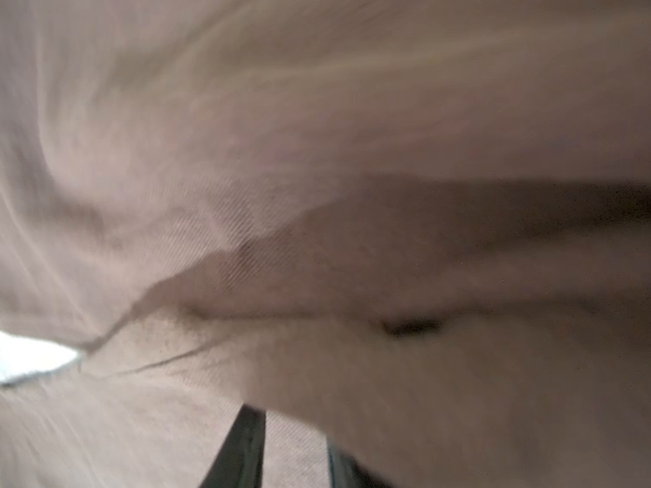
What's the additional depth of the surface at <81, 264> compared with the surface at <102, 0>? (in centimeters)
4.5 cm
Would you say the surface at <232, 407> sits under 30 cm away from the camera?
yes
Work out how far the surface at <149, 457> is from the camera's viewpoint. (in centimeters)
17.0 cm
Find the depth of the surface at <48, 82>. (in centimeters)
9.0 cm
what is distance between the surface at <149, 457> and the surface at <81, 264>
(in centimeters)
12.5 cm
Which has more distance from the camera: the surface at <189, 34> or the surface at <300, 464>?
the surface at <300, 464>
